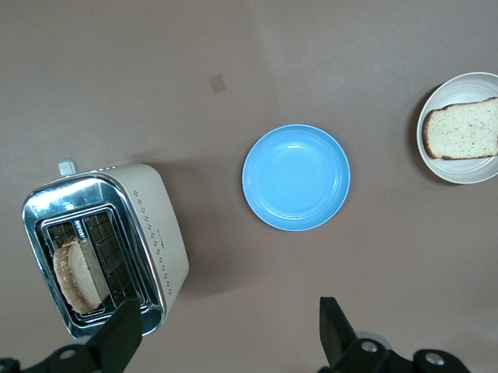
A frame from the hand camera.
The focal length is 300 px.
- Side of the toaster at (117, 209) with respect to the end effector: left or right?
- Left.
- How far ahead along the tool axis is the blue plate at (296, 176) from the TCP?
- 40.9 cm.
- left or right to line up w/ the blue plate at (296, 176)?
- Right.
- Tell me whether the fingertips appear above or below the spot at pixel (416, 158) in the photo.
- Below.
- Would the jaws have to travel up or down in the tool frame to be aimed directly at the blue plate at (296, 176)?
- Up.
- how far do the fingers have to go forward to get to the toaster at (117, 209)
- 24.1 cm.
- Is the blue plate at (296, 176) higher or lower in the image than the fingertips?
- Higher.
